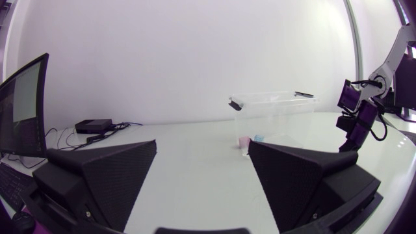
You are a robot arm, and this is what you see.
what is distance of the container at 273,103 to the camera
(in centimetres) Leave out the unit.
36.1

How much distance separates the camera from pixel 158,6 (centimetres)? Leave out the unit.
64.8

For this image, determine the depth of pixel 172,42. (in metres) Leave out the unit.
0.703

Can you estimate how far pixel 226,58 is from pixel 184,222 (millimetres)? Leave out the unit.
713

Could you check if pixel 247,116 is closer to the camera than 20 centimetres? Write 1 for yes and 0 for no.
0

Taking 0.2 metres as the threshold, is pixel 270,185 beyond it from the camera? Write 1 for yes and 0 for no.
0

